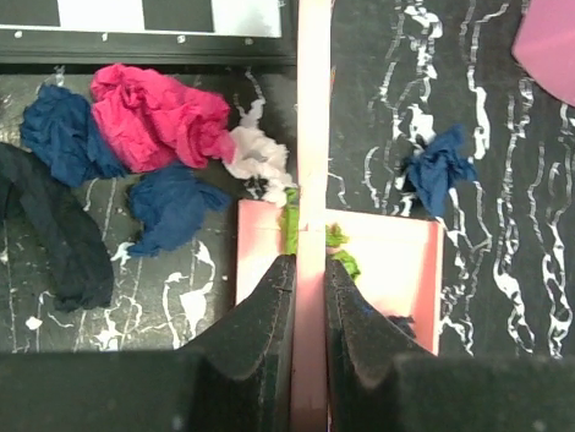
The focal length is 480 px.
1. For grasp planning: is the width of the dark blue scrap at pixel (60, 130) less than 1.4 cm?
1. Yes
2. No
2. No
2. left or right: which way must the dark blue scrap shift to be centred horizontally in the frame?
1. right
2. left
1. right
